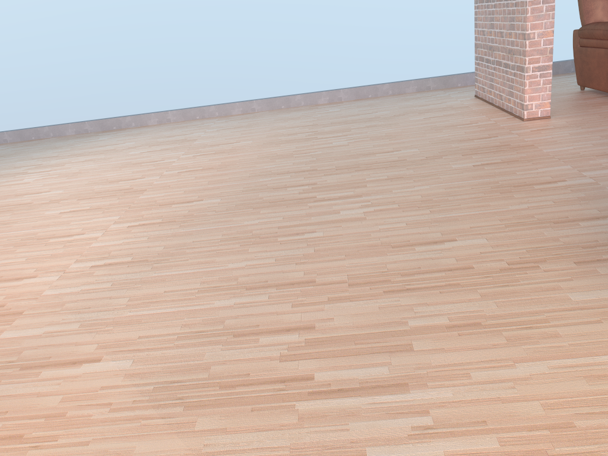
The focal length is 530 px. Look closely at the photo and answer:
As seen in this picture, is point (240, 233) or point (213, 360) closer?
point (213, 360)

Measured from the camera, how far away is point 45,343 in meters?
1.88

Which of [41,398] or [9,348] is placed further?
[9,348]

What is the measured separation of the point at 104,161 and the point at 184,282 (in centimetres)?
300

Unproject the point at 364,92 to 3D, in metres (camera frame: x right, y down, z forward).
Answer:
(0.72, -1.61, 6.27)

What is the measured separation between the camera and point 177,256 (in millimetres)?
2475

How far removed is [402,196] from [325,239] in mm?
651

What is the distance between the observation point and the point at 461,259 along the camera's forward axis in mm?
2080

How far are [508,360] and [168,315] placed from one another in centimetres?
118

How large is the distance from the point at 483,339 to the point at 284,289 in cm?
77

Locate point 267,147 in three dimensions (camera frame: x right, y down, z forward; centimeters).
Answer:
(-31, -68, 444)

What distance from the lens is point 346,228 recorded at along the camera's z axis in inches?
100.0

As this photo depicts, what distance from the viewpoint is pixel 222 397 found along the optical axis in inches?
58.3

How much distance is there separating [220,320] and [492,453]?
1.02 m

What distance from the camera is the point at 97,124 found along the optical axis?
6.49 meters

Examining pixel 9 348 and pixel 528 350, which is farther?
pixel 9 348

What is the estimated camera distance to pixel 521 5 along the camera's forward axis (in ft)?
13.0

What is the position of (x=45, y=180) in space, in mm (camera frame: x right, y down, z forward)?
(-2140, -396, 4358)

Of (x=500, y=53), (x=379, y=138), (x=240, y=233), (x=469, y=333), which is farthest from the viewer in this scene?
(x=500, y=53)

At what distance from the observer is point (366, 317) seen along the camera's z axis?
177 centimetres

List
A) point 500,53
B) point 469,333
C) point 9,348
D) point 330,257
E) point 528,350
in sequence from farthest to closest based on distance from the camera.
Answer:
point 500,53
point 330,257
point 9,348
point 469,333
point 528,350

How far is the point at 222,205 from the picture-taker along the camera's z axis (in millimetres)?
3113

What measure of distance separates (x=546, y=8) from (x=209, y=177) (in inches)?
108
